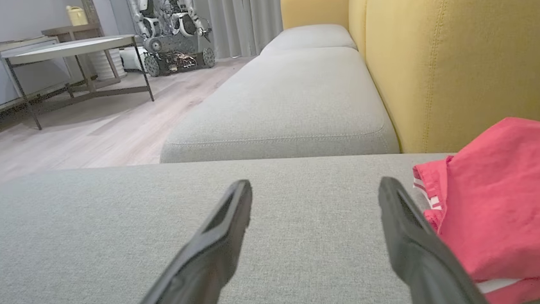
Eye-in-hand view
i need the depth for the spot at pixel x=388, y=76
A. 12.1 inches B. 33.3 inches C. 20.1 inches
B

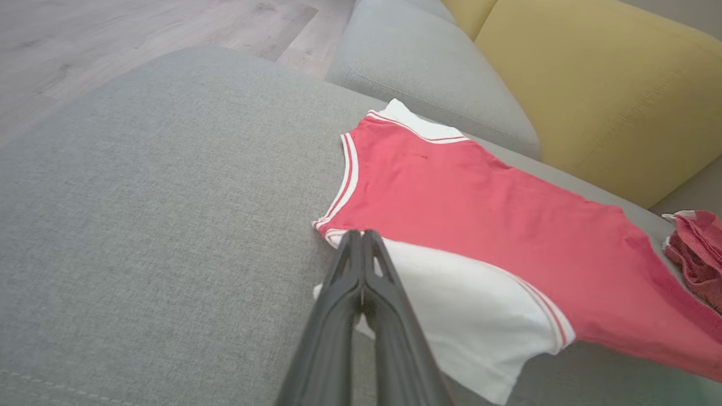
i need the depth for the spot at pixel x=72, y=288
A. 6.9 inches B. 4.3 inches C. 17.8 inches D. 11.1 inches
A

